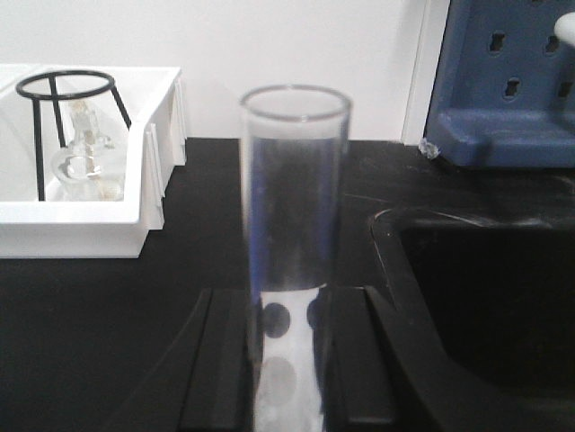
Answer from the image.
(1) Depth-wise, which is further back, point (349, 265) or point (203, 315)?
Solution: point (349, 265)
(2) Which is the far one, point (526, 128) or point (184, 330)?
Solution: point (526, 128)
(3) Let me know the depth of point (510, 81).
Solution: 565 millimetres
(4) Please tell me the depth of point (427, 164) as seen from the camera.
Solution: 566 millimetres
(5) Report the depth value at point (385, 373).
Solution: 82 millimetres
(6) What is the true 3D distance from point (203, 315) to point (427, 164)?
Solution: 513 millimetres
